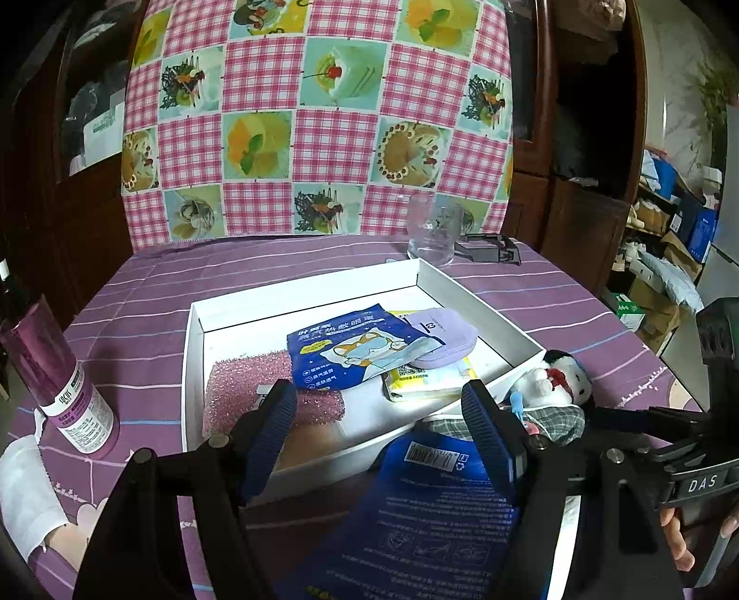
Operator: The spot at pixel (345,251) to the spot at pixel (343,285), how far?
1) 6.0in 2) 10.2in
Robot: 1) 6.0in
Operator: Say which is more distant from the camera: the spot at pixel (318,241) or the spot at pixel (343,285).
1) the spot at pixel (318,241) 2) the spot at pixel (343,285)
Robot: 1) the spot at pixel (318,241)
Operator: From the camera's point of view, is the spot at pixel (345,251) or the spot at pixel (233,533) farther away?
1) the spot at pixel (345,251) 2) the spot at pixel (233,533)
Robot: 1) the spot at pixel (345,251)
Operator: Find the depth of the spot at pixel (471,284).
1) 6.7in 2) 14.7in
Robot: 2) 14.7in
